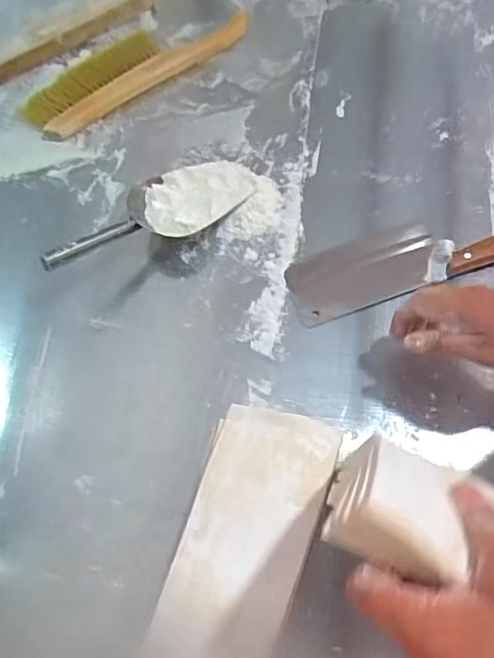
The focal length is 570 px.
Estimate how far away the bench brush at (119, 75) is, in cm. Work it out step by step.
Edges: (34, 126), (244, 11)
Physical span across the line of sight ≈ 33.6 cm
Span in pixels = sqrt((244 - 34)^2 + (126 - 11)^2) = 239 px
Depth = focal length * physical span / span in pixels = 570 * 33.6 / 239 = 80.1 cm
